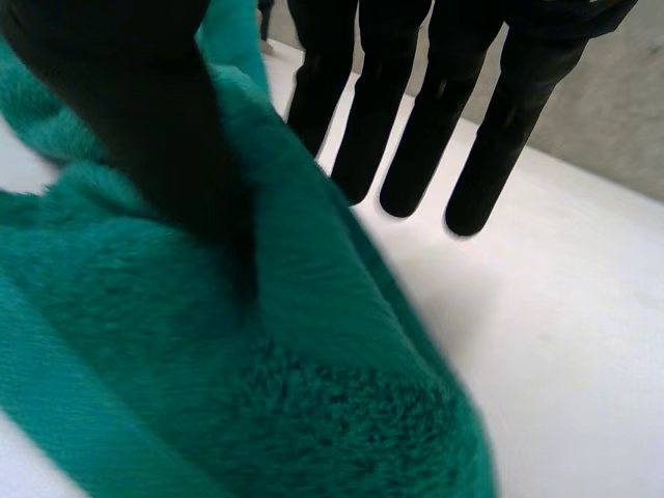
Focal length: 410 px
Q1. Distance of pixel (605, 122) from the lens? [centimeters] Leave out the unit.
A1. 52.5

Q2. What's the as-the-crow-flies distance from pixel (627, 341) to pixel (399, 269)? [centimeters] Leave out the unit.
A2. 12.1

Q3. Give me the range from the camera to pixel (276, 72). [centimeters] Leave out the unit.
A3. 54.4

